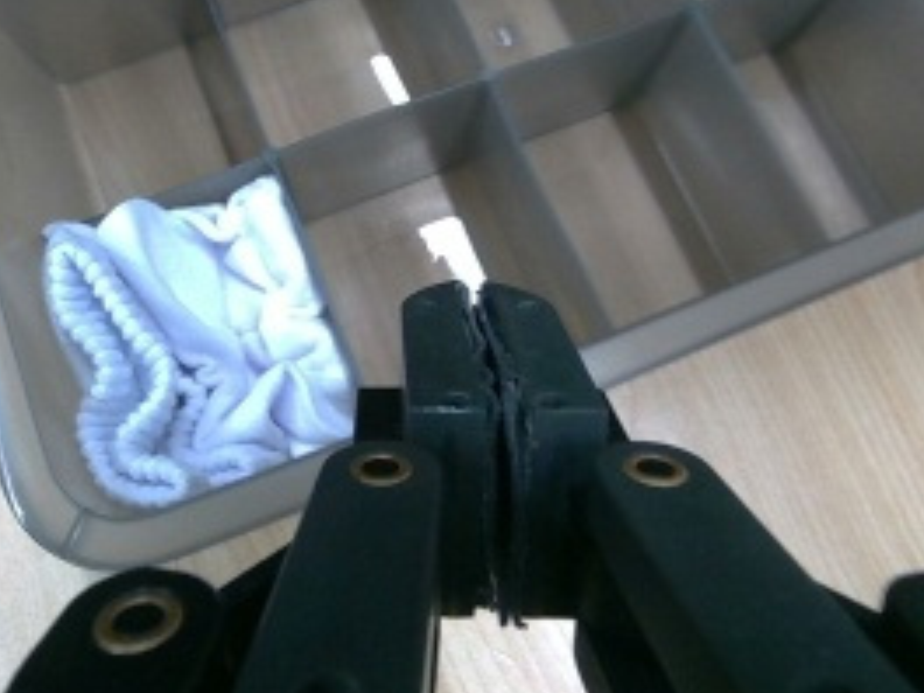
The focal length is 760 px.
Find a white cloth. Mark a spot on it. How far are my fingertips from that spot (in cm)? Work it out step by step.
Where the fingertips would meet: at (464, 341), depth: about 11.2 cm
White cloth: at (190, 341), depth: about 17.9 cm
Ahead = object depth - fingertip depth = 17.9 - 11.2 = 6.7 cm
Right of the fingertips: about -5.9 cm
Down from the fingertips: about 0.4 cm
Total distance = sqrt(ahead^2 + right^2 + down^2) = sqrt(6.7^2 + (-5.9)^2 + 0.4^2) = 8.9 cm
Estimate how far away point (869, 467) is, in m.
0.222
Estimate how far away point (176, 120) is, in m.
0.248
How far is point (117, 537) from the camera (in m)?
0.137
